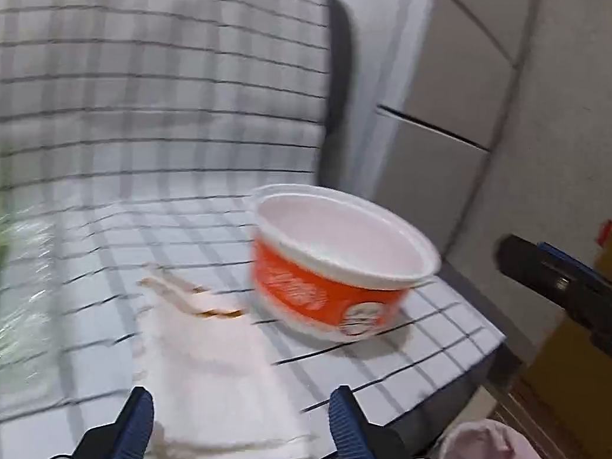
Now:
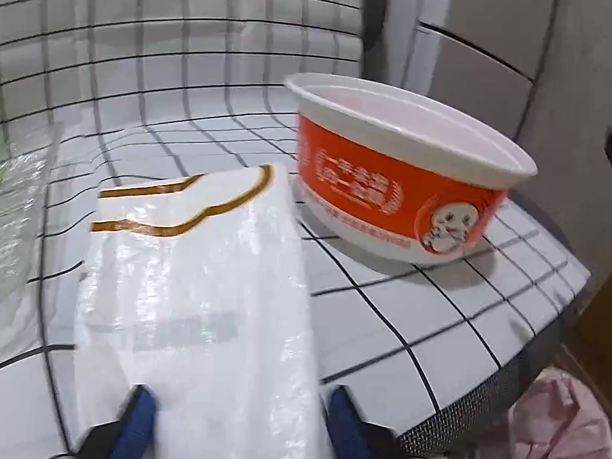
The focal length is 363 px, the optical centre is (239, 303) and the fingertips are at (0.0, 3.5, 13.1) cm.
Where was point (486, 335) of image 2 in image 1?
[393, 391]
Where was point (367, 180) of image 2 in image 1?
[299, 287]
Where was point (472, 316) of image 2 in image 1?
[383, 378]
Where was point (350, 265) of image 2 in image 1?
[289, 343]
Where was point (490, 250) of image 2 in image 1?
[405, 325]
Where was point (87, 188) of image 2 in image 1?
[88, 271]
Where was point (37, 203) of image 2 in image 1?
[48, 278]
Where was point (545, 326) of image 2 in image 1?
[448, 383]
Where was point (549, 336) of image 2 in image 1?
[453, 391]
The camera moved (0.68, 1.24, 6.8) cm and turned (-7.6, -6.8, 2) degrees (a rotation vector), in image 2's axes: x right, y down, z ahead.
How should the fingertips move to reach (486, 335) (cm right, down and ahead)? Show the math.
In image 1: (393, 391)
Lens distortion: too large to triangulate
Estimated depth ≈ 15.2 cm
Right of the camera ≈ 12.5 cm
Down from the camera ≈ 1.6 cm
From the fingertips = (right, down, depth) - fingertips = (12.5, 1.6, 15.2) - (0.0, 3.5, 13.1) = (12.5, -1.9, 2.1) cm
Would closing now pinch that exact spot? no
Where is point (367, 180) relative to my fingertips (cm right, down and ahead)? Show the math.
In image 1: (299, 287)
Lens distortion: too large to triangulate
Estimated depth ≈ 14.6 cm
Right of the camera ≈ 5.6 cm
Down from the camera ≈ -5.4 cm
From the fingertips = (right, down, depth) - fingertips = (5.6, -5.4, 14.6) - (0.0, 3.5, 13.1) = (5.6, -8.9, 1.5) cm
Would closing now pinch that exact spot? no
